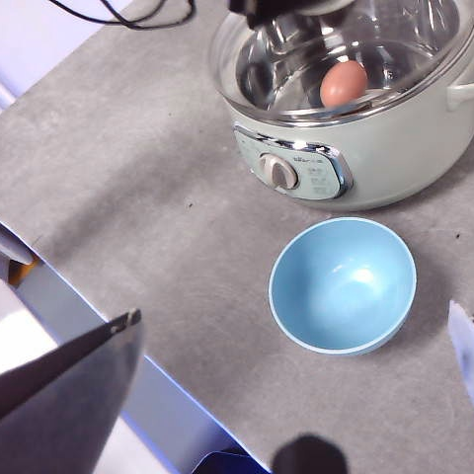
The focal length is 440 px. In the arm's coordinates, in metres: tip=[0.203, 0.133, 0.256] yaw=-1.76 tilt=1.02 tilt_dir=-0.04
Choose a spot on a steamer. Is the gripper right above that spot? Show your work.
Steamer: pixel (373, 138)
Going straight down, the gripper lands at: (376, 466)
Gap right in the picture ≈ 0.027 m
Gap up in the picture ≈ 0.213 m
Picture right, in the arm's axes = (cos(yaw), sin(yaw)) = (cos(-1.76), sin(-1.76)) = (-0.188, -0.982)
Picture up, in the arm's axes = (-sin(yaw), cos(yaw)) = (0.982, -0.188)
Move = gap right × picture right + gap up × picture up = 0.027 × (-0.188, -0.982) + 0.213 × (0.982, -0.188) = (0.204, -0.067) m
Goal = tip + move = (0.203, 0.133) + (0.204, -0.067) = (0.407, 0.066) m
Length of the move = √(0.204² + (-0.067)²) = 0.215 m
Lined up (within 0.02 m)? 0.215 ≥ 0.02, so no
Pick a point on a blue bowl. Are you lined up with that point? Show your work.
Blue bowl: pixel (343, 284)
Going straight down, the gripper lands at: (376, 466)
Gap right in the picture ≈ -0.015 m
Gap up in the picture ≈ 0.145 m
Picture right, in the arm's axes = (cos(yaw), sin(yaw)) = (cos(-1.76), sin(-1.76)) = (-0.188, -0.982)
Picture up, in the arm's axes = (-sin(yaw), cos(yaw)) = (0.982, -0.188)
Move = gap right × picture right + gap up × picture up = -0.015 × (-0.188, -0.982) + 0.145 × (0.982, -0.188) = (0.145, -0.013) m
Goal = tip + move = (0.203, 0.133) + (0.145, -0.013) = (0.348, 0.120) m
Length of the move = √(0.145² + (-0.013)²) = 0.146 m
Lined up (within 0.02 m)? 0.146 ≥ 0.02, so no
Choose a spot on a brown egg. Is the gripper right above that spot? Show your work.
Brown egg: pixel (343, 83)
Going straight down, the gripper lands at: (376, 466)
Gap right in the picture ≈ 0.005 m, after correcting for the viewing angle (in raw pixels, the point is left of the landing spot)
Gap up in the picture ≈ 0.322 m
Picture right, in the arm's axes = (cos(yaw), sin(yaw)) = (cos(-1.76), sin(-1.76)) = (-0.188, -0.982)
Picture up, in the arm's axes = (-sin(yaw), cos(yaw)) = (0.982, -0.188)
Move = gap right × picture right + gap up × picture up = 0.005 × (-0.188, -0.982) + 0.322 × (0.982, -0.188) = (0.315, -0.065) m
Goal = tip + move = (0.203, 0.133) + (0.315, -0.065) = (0.518, 0.068) m
Length of the move = √(0.315² + (-0.065)²) = 0.322 m
Lined up (within 0.02 m)? 0.322 ≥ 0.02, so no
